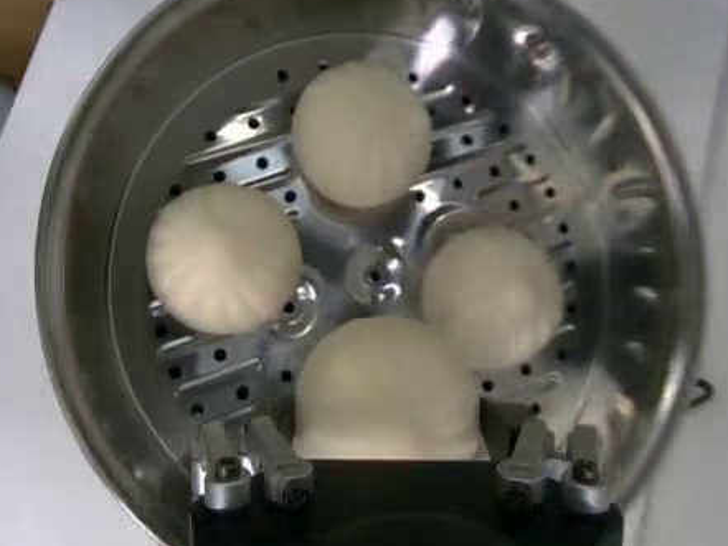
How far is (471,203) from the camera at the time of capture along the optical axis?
1.038 ft

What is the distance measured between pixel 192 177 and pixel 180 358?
9.9 cm

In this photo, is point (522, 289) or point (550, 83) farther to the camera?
point (550, 83)

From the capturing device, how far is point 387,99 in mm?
278

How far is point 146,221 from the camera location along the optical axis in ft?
0.947

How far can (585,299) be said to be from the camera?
31.3cm

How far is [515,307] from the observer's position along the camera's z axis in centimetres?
26.5

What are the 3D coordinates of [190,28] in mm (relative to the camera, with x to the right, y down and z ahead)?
(-79, -111, 245)

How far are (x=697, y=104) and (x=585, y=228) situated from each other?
1.029ft

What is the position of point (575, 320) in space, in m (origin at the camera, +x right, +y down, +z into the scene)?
(0.122, 0.028, 0.311)

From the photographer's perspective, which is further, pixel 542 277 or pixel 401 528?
pixel 542 277

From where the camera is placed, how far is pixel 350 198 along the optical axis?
11.50 inches

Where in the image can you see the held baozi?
(385, 393)

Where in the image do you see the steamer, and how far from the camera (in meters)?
[111, 174], 0.262 meters

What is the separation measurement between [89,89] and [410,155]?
151mm

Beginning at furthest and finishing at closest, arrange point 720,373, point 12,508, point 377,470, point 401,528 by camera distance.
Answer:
point 720,373 → point 12,508 → point 377,470 → point 401,528

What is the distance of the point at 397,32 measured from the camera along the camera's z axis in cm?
31.5

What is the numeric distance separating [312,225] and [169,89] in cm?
10.1

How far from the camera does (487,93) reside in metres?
0.327
